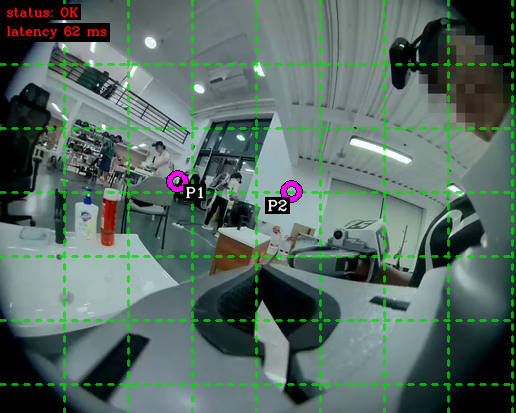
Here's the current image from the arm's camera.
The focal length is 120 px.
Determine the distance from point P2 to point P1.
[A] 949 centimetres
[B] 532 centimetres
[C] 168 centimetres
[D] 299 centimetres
[B]
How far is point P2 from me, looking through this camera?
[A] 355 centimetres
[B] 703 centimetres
[A]
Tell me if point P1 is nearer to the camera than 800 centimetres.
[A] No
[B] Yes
[B]
